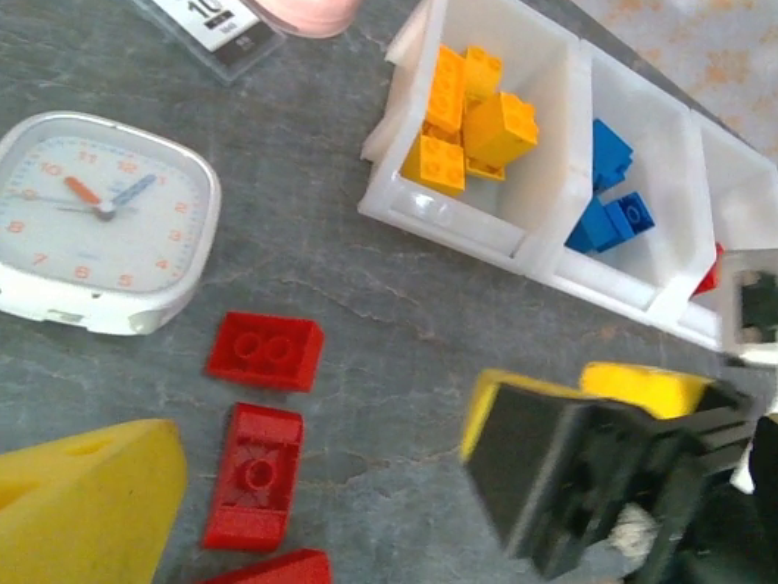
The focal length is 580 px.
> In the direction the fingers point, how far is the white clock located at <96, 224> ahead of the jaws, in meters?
~0.157 m
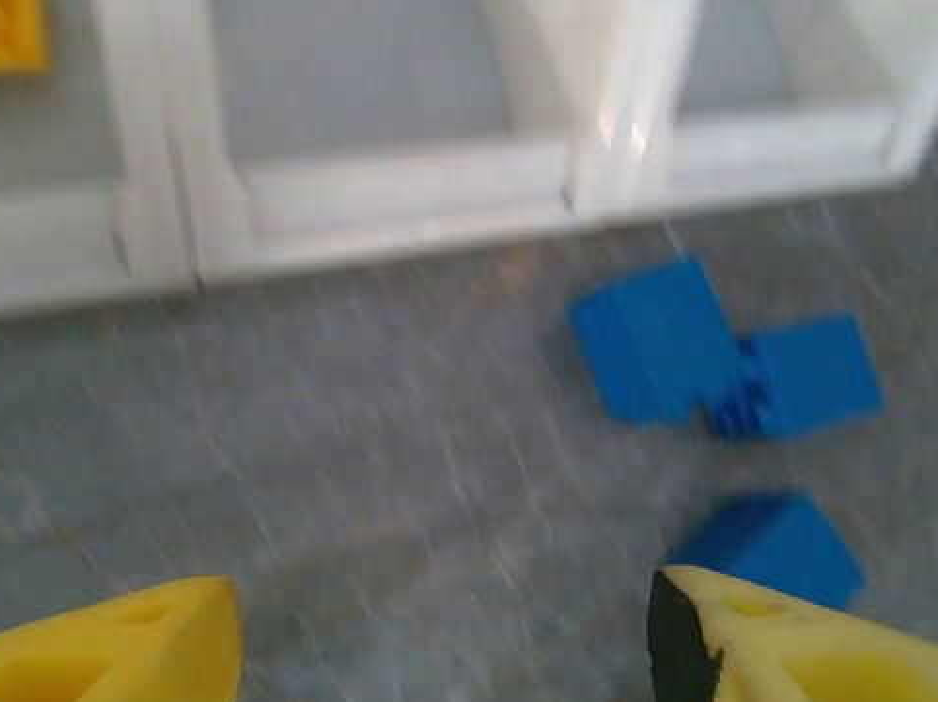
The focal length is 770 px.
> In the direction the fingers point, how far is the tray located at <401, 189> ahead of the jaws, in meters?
~0.125 m
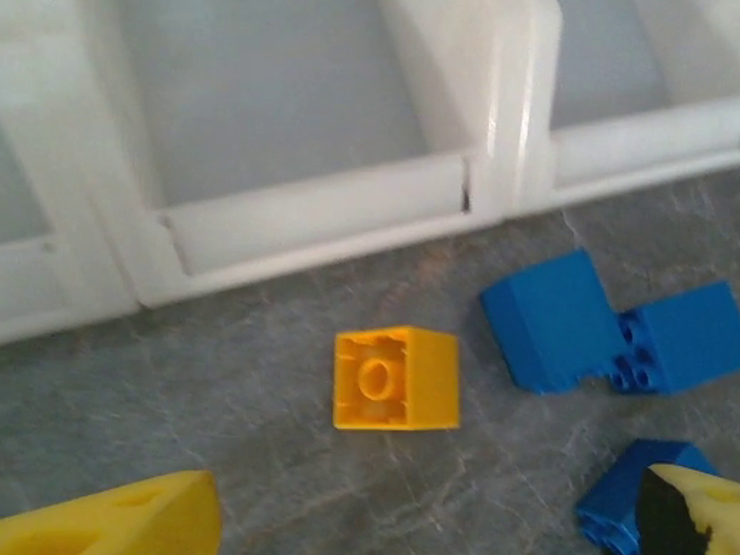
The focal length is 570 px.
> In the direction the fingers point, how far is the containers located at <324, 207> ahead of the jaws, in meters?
~0.092 m
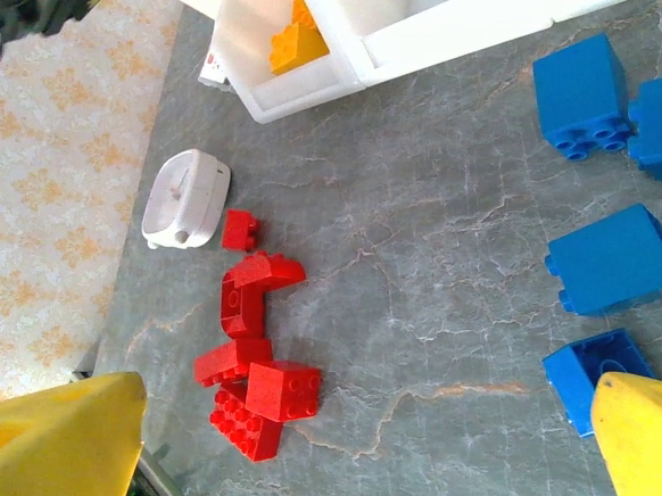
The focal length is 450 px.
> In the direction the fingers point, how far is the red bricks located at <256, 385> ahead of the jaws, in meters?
~0.153 m
